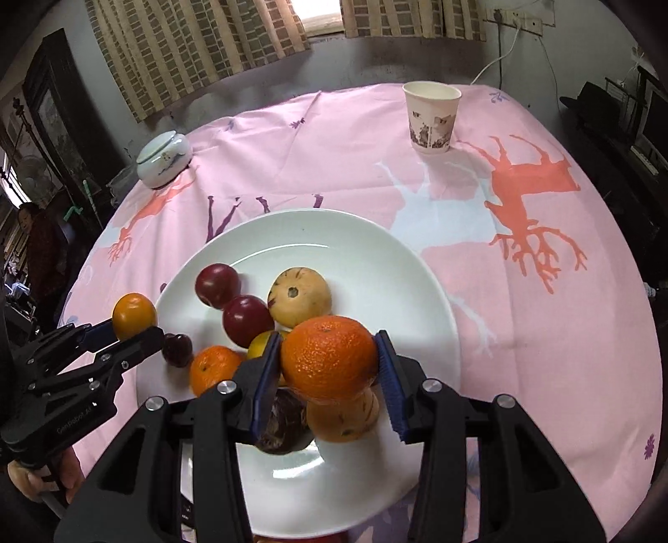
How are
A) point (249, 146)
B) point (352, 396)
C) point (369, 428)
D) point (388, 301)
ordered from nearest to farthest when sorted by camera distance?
point (352, 396) < point (369, 428) < point (388, 301) < point (249, 146)

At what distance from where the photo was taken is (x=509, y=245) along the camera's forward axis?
0.601ft

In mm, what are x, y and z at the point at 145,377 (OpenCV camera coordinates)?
(-162, 91, 169)

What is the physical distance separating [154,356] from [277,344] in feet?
0.532

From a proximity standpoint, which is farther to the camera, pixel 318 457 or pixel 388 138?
pixel 388 138

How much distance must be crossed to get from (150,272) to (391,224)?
1.011ft

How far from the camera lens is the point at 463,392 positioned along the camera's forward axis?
140mm

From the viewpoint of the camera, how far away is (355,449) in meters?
0.134

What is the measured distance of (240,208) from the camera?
0.299 meters

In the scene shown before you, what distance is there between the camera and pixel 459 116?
31.5 cm

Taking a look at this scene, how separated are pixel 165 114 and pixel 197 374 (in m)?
1.368

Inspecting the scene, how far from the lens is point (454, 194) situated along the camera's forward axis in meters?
0.230

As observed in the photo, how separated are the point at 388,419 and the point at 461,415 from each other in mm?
96

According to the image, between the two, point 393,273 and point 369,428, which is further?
point 393,273

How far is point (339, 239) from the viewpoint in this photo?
0.210m

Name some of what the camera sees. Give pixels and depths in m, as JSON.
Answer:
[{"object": "tan speckled fruit", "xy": [299, 295], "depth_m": 0.170}, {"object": "pebbled mandarin", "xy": [329, 361], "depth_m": 0.098}]

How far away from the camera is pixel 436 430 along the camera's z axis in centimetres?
5.5

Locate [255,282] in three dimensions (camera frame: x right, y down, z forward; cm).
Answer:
(-6.7, 0.8, 22.2)
